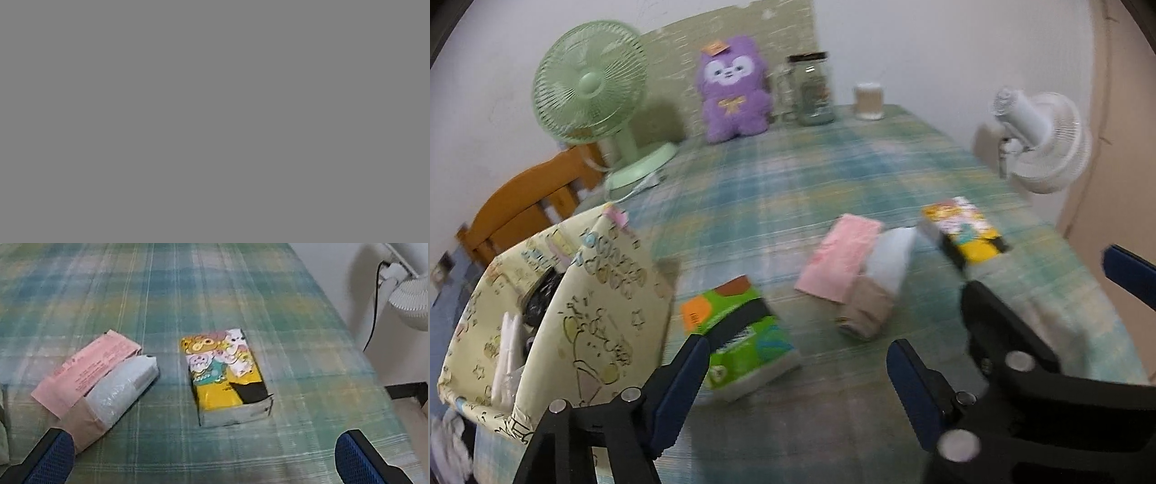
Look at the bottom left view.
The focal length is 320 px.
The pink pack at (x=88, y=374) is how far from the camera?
235 millimeters.

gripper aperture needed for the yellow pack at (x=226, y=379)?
51 millimeters.

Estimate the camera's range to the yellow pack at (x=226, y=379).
215 millimeters.

